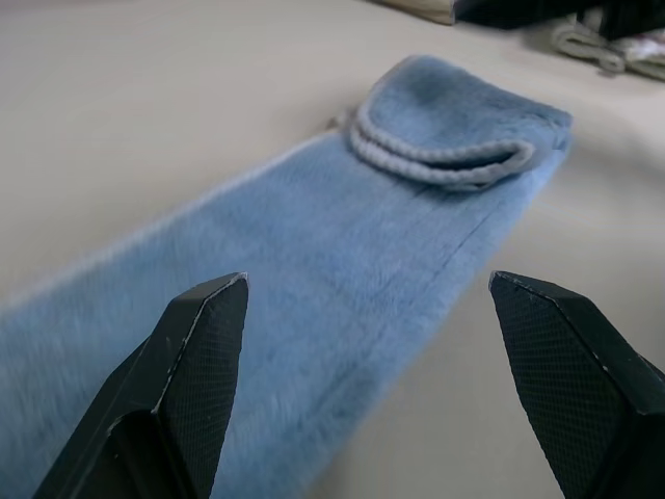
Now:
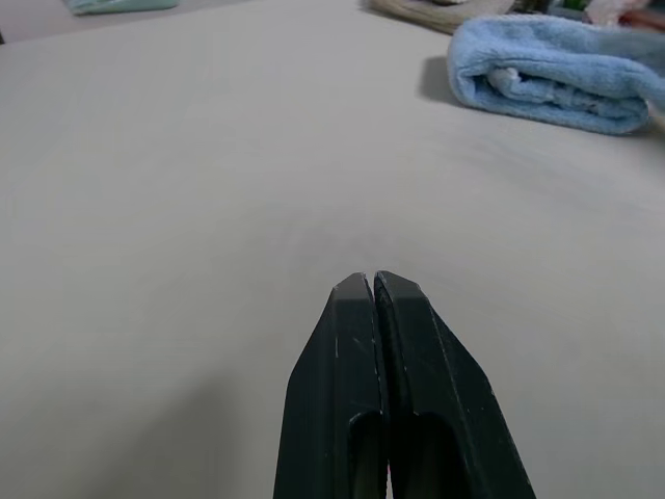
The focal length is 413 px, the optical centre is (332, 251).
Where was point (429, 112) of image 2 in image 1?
hidden
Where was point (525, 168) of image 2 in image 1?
hidden
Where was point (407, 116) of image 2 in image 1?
hidden
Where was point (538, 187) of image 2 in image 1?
hidden
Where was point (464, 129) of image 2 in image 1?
hidden
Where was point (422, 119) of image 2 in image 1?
hidden
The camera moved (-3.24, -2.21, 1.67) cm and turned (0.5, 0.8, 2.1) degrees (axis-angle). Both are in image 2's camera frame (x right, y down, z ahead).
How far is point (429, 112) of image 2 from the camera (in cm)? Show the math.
Same point in image 1: hidden, so can't triangulate
Depth ≈ 31.9 cm
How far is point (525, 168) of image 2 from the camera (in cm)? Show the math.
Same point in image 1: hidden, so can't triangulate
Depth ≈ 26.4 cm
